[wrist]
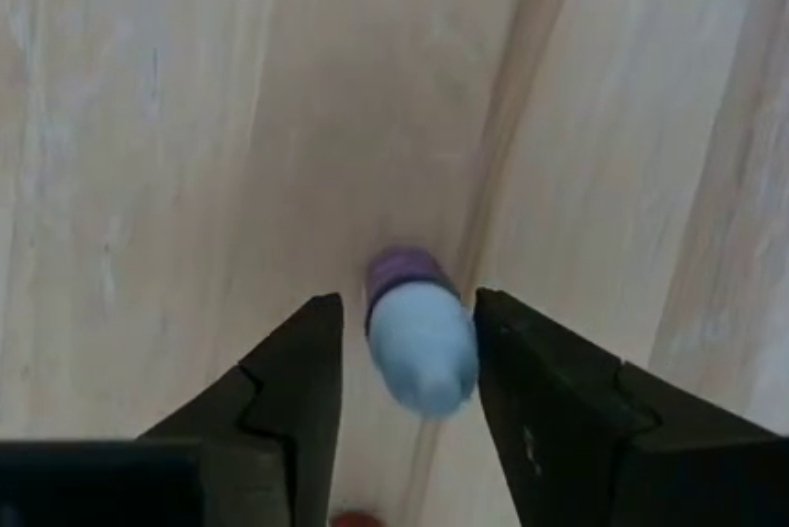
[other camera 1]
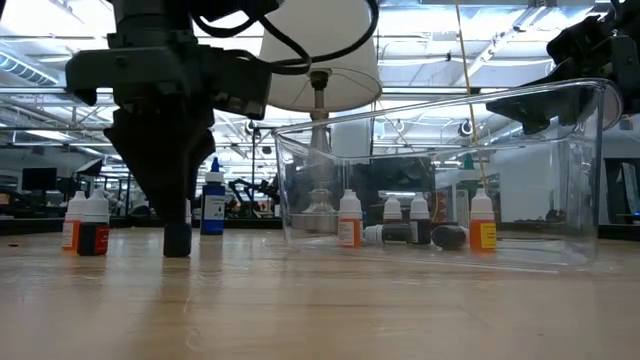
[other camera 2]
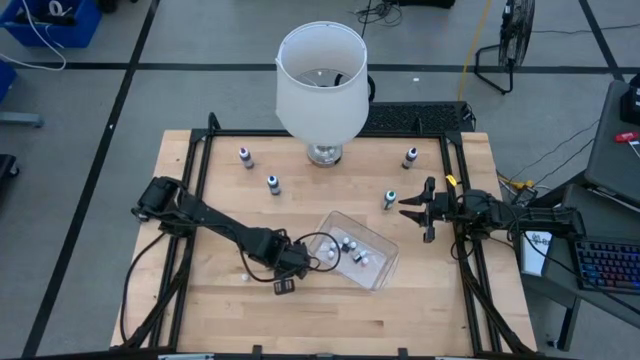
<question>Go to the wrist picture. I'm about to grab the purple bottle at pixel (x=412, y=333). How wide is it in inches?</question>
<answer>0.7 inches</answer>
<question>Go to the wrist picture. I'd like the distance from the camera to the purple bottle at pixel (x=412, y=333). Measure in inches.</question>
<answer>3.7 inches</answer>
